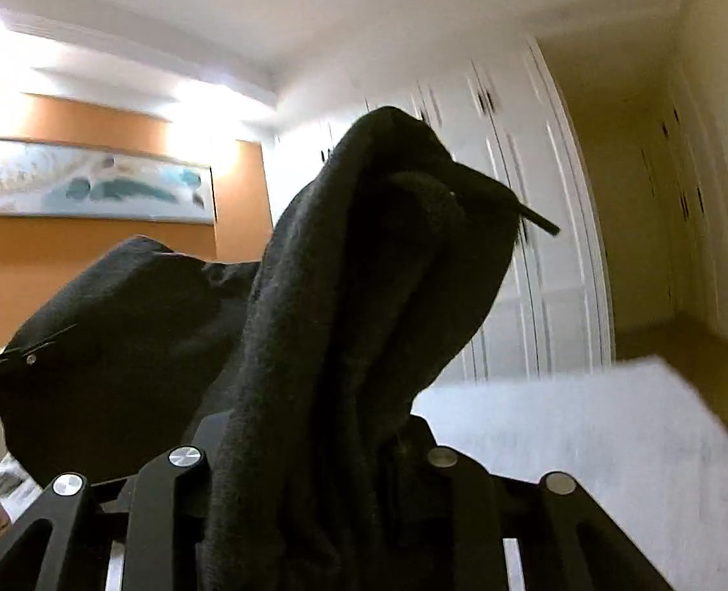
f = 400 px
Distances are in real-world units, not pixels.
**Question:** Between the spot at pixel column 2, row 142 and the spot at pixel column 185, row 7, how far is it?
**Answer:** 1.31 m.

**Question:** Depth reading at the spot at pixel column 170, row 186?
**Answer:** 2.24 m.

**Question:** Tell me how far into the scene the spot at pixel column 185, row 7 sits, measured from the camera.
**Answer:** 1.73 m.

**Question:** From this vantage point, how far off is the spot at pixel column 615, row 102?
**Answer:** 3.07 m.

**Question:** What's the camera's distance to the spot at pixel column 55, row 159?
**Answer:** 1.57 m.

